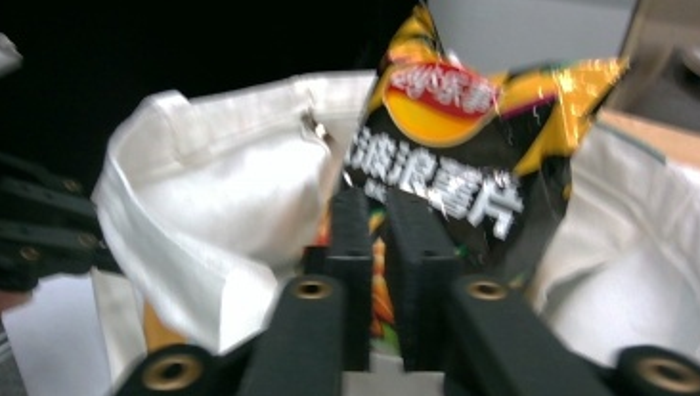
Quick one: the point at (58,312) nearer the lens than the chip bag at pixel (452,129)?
No.
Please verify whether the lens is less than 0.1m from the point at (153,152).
No.
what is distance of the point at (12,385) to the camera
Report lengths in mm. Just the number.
952
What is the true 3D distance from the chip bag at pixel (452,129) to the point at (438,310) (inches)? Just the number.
4.7
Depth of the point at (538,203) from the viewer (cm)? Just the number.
17.6
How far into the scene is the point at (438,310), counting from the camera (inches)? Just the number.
3.0
